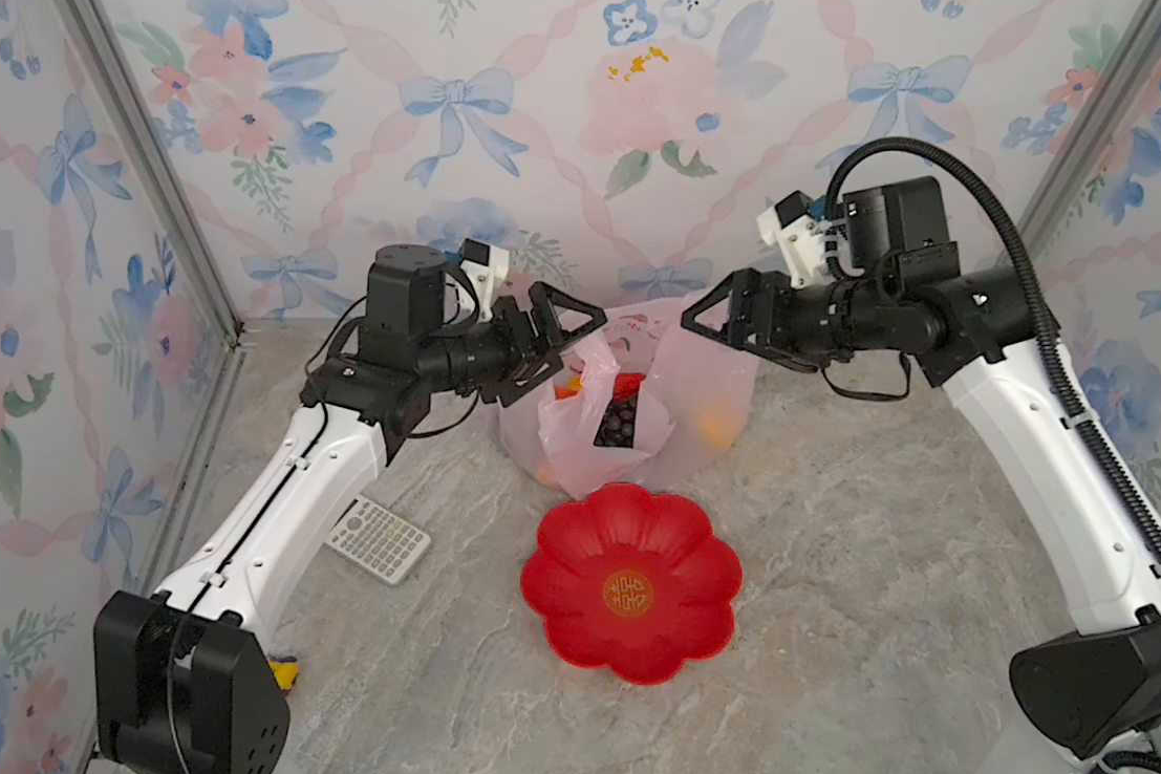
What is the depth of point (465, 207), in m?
1.121
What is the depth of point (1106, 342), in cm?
100.2
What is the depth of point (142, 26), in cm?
92.0
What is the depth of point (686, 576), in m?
0.959
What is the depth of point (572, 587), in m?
0.955
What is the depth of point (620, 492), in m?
0.999
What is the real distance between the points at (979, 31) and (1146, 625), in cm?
77.1
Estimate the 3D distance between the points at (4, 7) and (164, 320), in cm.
41.8
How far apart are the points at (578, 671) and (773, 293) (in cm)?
47.7
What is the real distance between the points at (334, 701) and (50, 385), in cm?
45.9
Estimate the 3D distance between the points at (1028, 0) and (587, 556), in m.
0.833
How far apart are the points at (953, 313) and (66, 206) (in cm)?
90.6
